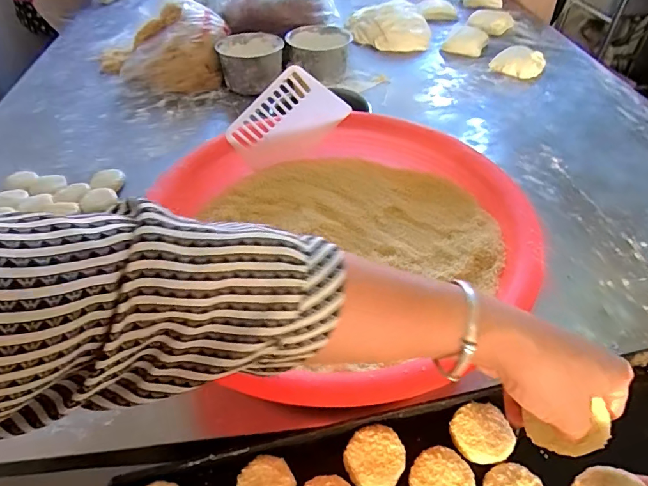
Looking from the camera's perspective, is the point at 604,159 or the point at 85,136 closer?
the point at 604,159

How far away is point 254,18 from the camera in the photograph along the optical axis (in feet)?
3.414

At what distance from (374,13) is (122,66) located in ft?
2.125

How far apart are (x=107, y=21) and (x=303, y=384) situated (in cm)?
143.4

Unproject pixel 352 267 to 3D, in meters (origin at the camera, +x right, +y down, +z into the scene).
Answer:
(0.018, 0.015, 0.264)

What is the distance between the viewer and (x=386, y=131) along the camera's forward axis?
0.610 meters

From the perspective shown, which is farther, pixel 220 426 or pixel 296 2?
pixel 296 2

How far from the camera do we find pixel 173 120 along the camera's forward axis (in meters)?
0.903

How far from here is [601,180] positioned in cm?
72.3

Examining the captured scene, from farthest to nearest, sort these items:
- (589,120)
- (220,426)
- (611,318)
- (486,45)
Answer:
(486,45)
(589,120)
(611,318)
(220,426)

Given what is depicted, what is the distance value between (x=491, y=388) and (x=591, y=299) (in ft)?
0.732

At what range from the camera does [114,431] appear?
458 mm

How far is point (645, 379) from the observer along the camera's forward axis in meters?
0.477

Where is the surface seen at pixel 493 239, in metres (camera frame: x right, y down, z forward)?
(0.192, -0.004, 0.475)

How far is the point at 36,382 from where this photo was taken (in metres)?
0.204

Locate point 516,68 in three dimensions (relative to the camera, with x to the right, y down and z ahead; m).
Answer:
(0.452, -0.408, 0.985)

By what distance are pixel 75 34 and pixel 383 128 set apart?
1168 mm

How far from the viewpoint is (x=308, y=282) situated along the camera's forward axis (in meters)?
0.254

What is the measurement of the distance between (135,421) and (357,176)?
0.411 metres

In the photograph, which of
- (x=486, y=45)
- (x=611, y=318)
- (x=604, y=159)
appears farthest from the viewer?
(x=486, y=45)

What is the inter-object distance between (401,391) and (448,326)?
0.330 ft

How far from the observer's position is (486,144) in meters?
0.812

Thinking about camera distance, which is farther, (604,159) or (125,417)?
(604,159)
